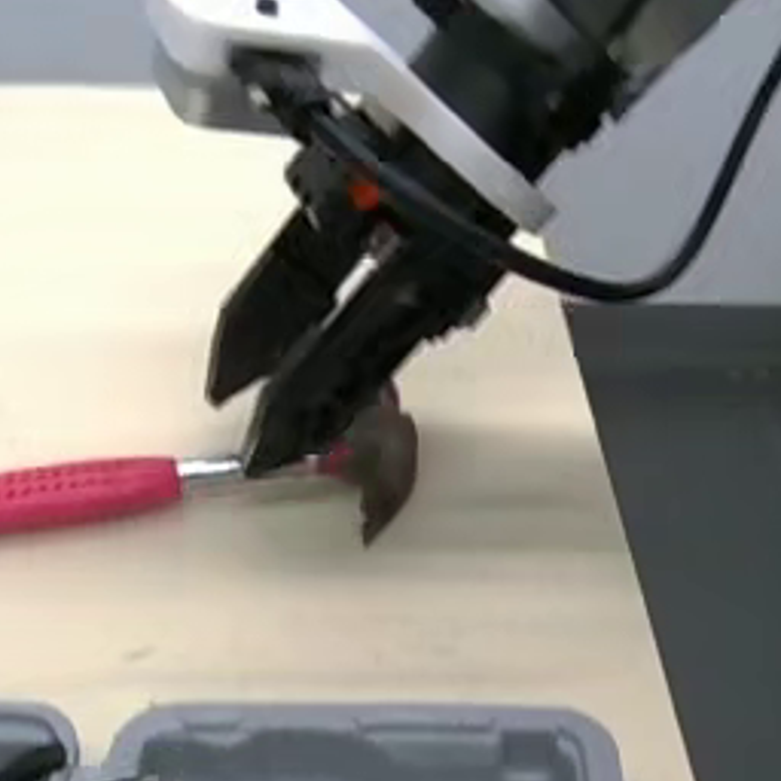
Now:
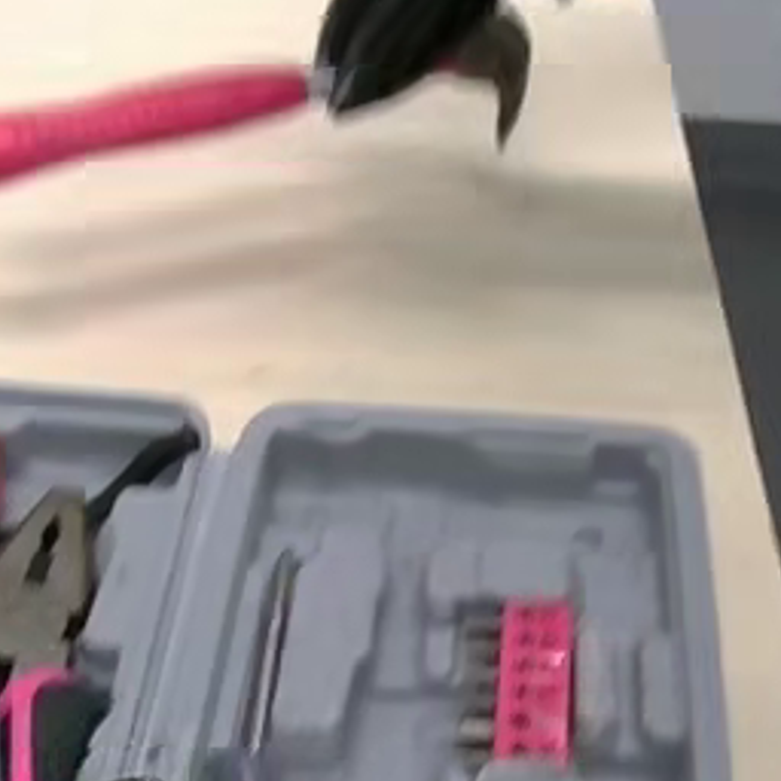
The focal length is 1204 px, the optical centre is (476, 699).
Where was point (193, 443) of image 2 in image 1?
[59, 760]
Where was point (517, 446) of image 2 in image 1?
[416, 740]
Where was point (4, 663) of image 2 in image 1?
out of view
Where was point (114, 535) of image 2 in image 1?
out of view
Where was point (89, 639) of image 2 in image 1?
out of view
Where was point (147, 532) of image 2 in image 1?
out of view
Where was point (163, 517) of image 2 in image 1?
out of view
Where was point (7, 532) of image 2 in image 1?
out of view
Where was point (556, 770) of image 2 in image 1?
out of view
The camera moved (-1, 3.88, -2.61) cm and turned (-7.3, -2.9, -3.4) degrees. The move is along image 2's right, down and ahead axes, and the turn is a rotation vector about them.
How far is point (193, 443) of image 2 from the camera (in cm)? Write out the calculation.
Same point in image 1: (59, 760)
Lens distortion: small
With the camera's turn undone = (59, 760) rotated by (7.3, 2.9, 3.4) degrees = (127, 584)
Disparity in y = 584 − 443 = 141 px
Pixels from centre = 584 − 699 = -115 px
Depth = (focal length × move down − pixels from centre × move ahead) ÷ disparity = (1204 × 3.88 − (-115) × (-2.61)) ÷ 141 = (4671.52 − 300.15) ÷ 141 = 4371.37 ÷ 141 = 31.0 cm
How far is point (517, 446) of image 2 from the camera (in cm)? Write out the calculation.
Same point in image 1: (416, 740)
Lens distortion: small
With the camera's turn undone = (416, 740) rotated by (7.3, 2.9, 3.4) degrees = (479, 585)
Disparity in y = 585 − 446 = 139 px
Pixels from centre = 585 − 699 = -114 px
Depth = (focal length × move down − pixels from centre × move ahead) ÷ disparity = (1204 × 3.88 − (-114) × (-2.61)) ÷ 139 = (4671.52 − 297.54) ÷ 139 = 4373.98 ÷ 139 = 31.5 cm
